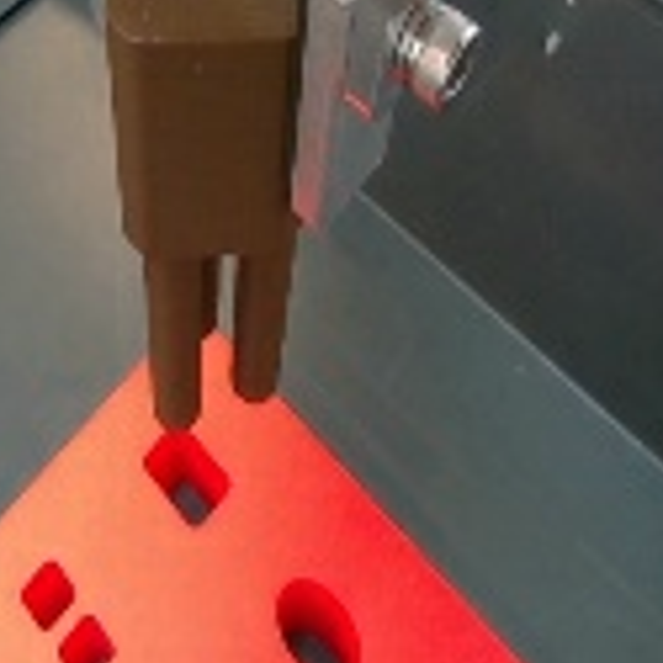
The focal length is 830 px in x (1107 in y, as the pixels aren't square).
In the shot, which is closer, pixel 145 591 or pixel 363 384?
pixel 145 591

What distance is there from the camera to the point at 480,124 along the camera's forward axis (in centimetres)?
43.6

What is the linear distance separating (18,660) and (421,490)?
0.20m

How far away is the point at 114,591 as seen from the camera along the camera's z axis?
0.34 meters

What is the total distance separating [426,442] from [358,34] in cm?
33.8

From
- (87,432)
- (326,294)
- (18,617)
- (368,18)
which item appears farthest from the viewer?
(326,294)

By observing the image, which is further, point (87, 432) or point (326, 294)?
point (326, 294)

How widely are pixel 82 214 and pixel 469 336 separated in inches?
8.95

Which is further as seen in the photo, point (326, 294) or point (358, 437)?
point (326, 294)

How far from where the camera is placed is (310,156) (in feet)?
0.43

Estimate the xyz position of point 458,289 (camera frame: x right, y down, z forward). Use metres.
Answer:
(0.069, -0.018, 0.479)

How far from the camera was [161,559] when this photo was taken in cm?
34.9

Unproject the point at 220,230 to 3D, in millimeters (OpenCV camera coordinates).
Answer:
(-20, -13, 145)

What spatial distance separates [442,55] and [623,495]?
1.183 feet

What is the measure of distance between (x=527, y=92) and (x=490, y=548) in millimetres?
165

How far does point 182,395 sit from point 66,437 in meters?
0.26

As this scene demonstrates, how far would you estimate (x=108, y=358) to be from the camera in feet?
1.45

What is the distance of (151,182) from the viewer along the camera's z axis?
0.13 meters

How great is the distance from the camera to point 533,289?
0.46 meters

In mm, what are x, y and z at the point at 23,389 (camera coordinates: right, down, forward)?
(-164, 24, 428)

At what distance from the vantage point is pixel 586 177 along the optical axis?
0.41 meters

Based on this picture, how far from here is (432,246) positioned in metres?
0.48

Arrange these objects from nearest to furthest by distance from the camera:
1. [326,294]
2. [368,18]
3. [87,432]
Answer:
[368,18] < [87,432] < [326,294]
